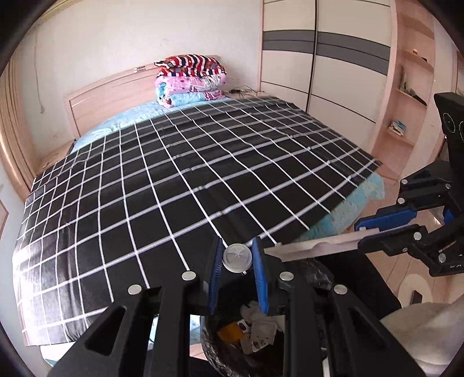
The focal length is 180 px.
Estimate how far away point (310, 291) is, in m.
0.065
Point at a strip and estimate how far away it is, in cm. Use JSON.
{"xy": [316, 246], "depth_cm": 11.9}
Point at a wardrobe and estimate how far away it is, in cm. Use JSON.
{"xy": [319, 58], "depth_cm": 126.6}
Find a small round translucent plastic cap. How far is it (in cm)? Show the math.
Location: (237, 257)
Endpoints: (237, 243), (237, 273)
Size in the image = 273 - 243 = 30 px
Physical size: about 2.1 cm
Distance from the camera = focal length * physical size / size in the image = 180 * 2.1 / 30 = 12.6 cm
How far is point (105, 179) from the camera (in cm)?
26.0
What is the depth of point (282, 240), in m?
0.193
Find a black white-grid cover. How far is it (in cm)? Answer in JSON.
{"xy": [188, 174], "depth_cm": 26.6}
